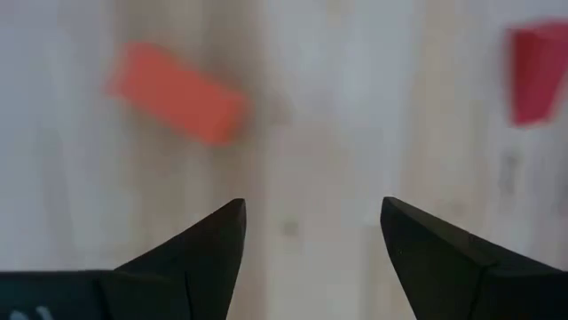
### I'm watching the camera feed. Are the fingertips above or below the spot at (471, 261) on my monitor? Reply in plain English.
The fingertips appear above the spot at (471, 261) in the picture.

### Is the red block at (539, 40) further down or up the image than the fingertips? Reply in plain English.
The red block at (539, 40) is further up in the image.

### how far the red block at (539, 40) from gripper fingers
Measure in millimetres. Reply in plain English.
The distance separating the red block at (539, 40) from the fingertips is 179 millimetres.

